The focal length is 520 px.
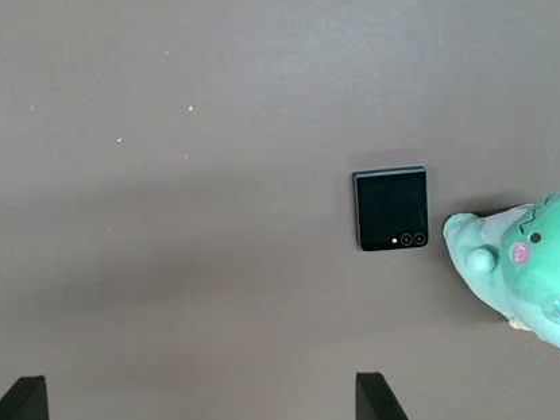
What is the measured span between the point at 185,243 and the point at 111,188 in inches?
3.91

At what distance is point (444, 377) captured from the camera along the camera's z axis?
59.9 centimetres

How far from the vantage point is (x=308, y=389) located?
59.9 centimetres

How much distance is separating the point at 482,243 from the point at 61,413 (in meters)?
0.499

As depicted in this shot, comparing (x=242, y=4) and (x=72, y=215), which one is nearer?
(x=242, y=4)

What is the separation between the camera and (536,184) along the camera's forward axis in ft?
1.828

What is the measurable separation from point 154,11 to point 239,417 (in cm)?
45.6

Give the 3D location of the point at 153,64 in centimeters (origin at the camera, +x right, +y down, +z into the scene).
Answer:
(-13.0, -15.0, 52.3)

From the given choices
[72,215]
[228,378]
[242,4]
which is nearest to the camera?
[242,4]

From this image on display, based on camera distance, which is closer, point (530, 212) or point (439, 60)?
point (530, 212)

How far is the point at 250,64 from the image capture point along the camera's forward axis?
1.726 ft

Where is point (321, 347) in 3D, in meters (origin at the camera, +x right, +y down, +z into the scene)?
(0.045, 0.152, 0.589)

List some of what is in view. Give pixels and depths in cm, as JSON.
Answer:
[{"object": "phone", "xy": [392, 208], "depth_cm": 55.1}]

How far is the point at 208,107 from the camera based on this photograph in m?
0.533

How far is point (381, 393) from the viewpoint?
13.7 cm

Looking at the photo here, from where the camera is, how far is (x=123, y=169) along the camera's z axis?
0.544 metres

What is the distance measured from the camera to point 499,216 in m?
0.497

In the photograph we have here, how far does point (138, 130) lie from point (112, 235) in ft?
0.389
